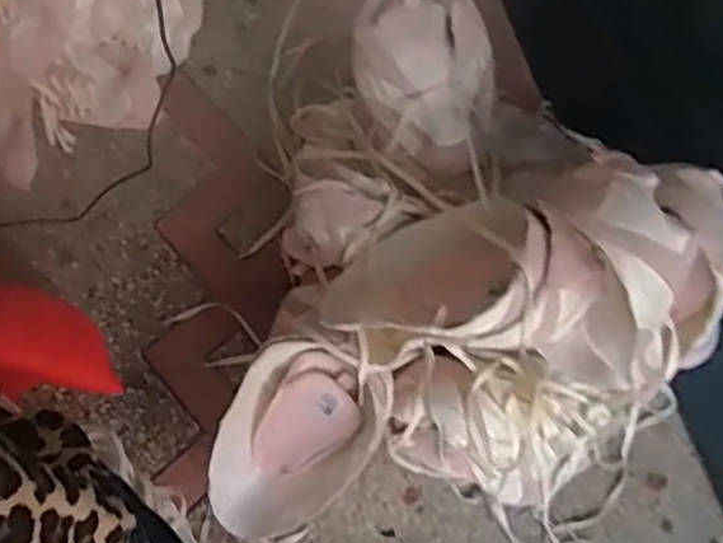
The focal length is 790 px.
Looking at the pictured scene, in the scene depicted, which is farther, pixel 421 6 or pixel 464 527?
pixel 464 527

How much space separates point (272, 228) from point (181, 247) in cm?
13.1

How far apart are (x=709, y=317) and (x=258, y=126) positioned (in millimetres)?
614

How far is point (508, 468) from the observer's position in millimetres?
969

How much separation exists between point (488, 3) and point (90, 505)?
1.12 meters

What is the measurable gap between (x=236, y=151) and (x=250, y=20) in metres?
0.22

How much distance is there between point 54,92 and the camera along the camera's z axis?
0.95 meters

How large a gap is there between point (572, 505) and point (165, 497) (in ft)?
2.10

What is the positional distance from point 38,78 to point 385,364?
0.55 m

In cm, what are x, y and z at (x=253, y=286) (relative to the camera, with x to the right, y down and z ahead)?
(-14.9, 2.0, 107.0)

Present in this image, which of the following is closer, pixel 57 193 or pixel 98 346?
pixel 98 346

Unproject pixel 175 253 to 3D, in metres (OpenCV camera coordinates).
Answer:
(-0.252, -0.024, 1.047)

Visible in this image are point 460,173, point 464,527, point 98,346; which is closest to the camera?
point 98,346

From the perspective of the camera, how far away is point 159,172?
3.511ft

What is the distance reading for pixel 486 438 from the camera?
0.93m

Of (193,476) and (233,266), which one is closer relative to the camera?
(193,476)

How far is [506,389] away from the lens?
947 millimetres

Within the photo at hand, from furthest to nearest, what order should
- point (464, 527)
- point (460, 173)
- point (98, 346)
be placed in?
point (464, 527) > point (460, 173) > point (98, 346)

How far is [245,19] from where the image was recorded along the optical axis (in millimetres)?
1192

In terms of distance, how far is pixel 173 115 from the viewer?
110.4 centimetres

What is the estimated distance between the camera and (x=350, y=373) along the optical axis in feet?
2.98

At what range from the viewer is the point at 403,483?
3.456 feet

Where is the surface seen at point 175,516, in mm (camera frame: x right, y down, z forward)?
(-149, 193, 627)
